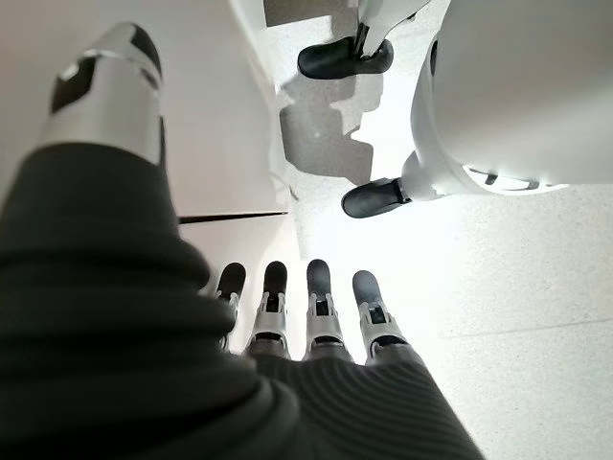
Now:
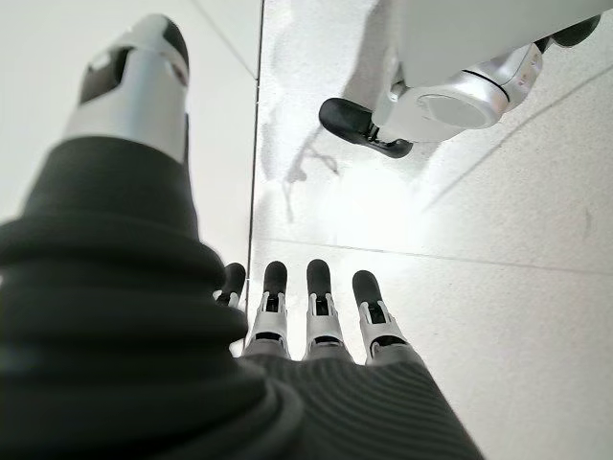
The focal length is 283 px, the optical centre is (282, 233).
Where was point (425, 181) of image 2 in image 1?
[465, 264]
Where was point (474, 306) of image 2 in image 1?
[545, 372]
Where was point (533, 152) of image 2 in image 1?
[555, 218]
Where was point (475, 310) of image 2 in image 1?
[547, 376]
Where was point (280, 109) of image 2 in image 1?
[313, 229]
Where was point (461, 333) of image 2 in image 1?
[540, 403]
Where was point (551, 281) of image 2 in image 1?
[606, 330]
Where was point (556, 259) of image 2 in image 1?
[606, 308]
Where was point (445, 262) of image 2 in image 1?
[506, 336]
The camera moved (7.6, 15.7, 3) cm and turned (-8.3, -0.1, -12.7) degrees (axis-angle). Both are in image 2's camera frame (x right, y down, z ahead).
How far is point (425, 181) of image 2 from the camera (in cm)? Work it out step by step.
In image 1: (465, 264)
Lens distortion: small
Without the rotation = (465, 264) rotated by (8.3, 0.1, 12.7) degrees = (456, 262)
Shift in y = 262 − 181 = 81 px
Pixels from centre = 262 − 233 = 29 px
Depth = (focal length × move down − pixels from centre × move ahead) ÷ shift = (283 × 15.7 − 29 × 3) ÷ 81 = (4443.1 − 87) ÷ 81 = 4356.1 ÷ 81 = 53.8 cm
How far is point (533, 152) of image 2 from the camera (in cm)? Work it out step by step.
In image 1: (555, 218)
Lens distortion: small
Without the rotation = (555, 218) rotated by (8.3, 0.1, 12.7) degrees = (558, 238)
Shift in y = 238 − 152 = 86 px
Pixels from centre = 238 − 233 = 5 px
Depth = (focal length × move down − pixels from centre × move ahead) ÷ shift = (283 × 15.7 − 5 × 3) ÷ 86 = (4443.1 − 15) ÷ 86 = 4428.1 ÷ 86 = 51.5 cm
